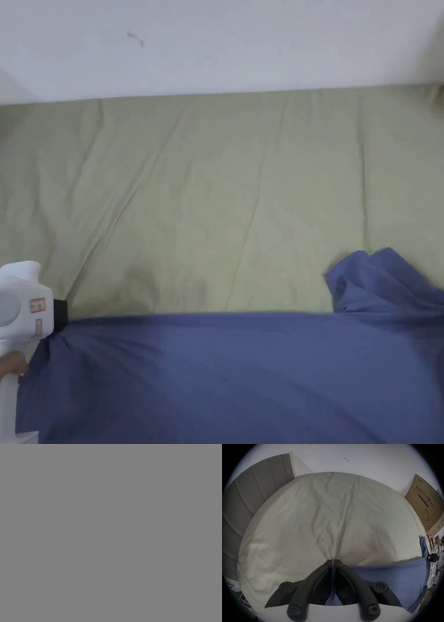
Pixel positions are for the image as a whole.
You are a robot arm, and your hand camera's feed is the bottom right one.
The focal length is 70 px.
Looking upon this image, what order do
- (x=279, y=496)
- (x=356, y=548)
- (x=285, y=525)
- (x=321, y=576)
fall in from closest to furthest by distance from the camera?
(x=321, y=576)
(x=356, y=548)
(x=285, y=525)
(x=279, y=496)

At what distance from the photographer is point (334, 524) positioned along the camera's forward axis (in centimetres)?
14.8

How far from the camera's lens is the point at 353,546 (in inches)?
4.91

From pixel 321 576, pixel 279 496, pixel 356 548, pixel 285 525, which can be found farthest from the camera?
pixel 279 496

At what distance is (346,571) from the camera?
72mm

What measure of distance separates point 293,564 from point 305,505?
0.554 feet

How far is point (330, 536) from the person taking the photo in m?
0.134

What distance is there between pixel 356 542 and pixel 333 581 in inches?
3.39

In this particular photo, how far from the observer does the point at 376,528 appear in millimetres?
147

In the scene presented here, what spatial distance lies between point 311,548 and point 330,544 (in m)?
0.039

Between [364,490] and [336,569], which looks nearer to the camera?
[336,569]

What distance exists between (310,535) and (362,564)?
120 millimetres

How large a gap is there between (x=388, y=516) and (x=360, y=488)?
0.197m

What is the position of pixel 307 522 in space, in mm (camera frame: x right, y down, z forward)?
(-63, -28, 151)

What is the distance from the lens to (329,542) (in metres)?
0.127

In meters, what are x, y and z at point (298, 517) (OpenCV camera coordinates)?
(-0.095, -0.043, 0.159)

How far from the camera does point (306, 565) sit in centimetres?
10.5

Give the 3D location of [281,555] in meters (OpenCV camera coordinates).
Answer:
(-0.114, 0.048, 0.110)

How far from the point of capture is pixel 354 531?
141 mm

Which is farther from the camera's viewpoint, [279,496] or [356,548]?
[279,496]

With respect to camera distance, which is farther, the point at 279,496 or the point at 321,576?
the point at 279,496

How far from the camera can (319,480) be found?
0.311 metres
